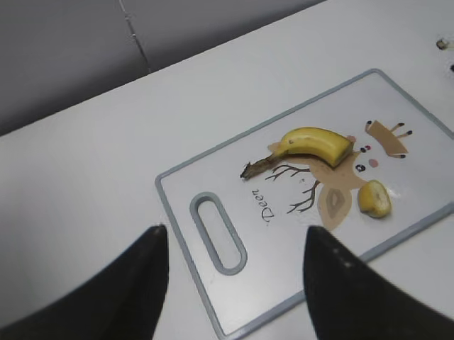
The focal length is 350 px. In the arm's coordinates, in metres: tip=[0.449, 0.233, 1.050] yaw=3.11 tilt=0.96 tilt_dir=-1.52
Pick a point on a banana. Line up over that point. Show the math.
Banana: at (374, 202)
Spot straight below the gripper: below the image
Error right in the image ≈ 0.132 m
Error up in the image ≈ 0.140 m
Image right, in the arm's axes = (cos(yaw), sin(yaw)) = (cos(3.11), sin(3.11)) = (-1.000, 0.032)
Image up, in the arm's axes = (-sin(yaw), cos(yaw)) = (-0.032, -1.000)
Move = error right × image right + error up × image up = 0.132 × (-1.000, 0.032) + 0.140 × (-0.032, -1.000) = (-0.136, -0.136) m
New position = tip + move = (0.449, 0.233) + (-0.136, -0.136) = (0.313, 0.097) m
Length of the move = √((-0.136)² + (-0.136)²) = 0.192 m
Lined up already (within 0.02 m)? 0.192 ≥ 0.02, so no
